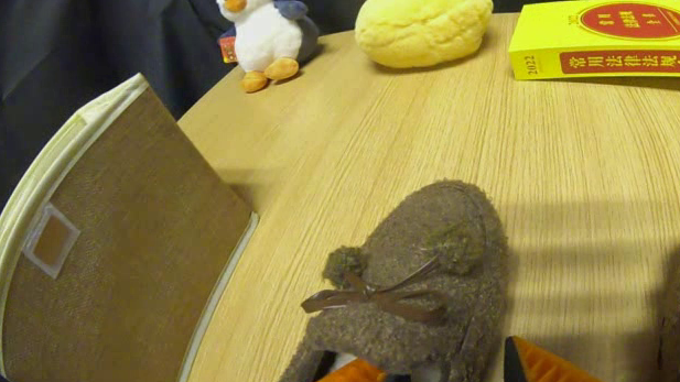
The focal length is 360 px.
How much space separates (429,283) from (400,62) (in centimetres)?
33.8

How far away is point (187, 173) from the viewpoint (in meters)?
0.270

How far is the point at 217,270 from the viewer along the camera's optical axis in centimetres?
30.0

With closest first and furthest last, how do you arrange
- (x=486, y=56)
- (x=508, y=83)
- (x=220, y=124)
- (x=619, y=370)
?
(x=619, y=370), (x=508, y=83), (x=486, y=56), (x=220, y=124)

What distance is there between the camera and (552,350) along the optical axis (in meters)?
0.155

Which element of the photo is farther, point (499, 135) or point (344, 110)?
point (344, 110)

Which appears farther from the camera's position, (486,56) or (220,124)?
(220,124)

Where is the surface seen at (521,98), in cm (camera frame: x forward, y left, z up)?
(30.3, -16.8, 10.5)

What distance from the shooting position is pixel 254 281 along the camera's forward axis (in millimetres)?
298

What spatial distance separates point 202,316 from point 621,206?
0.341m

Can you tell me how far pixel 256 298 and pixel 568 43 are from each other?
1.276 feet

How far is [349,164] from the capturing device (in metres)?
0.345

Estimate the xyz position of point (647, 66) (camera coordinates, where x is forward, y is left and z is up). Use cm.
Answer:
(22.8, -27.3, 14.3)

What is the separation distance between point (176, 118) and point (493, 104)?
3.001 ft

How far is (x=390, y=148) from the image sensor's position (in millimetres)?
334

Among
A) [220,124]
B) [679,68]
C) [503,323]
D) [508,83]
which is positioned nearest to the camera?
[503,323]

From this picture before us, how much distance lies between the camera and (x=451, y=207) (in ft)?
0.595

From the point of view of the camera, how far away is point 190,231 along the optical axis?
274mm

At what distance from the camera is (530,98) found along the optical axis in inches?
11.73

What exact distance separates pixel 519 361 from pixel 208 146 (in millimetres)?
514

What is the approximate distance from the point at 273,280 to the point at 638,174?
0.301 m

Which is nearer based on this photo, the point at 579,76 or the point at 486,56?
the point at 579,76

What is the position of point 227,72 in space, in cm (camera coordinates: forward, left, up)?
(98.2, 35.3, 38.6)
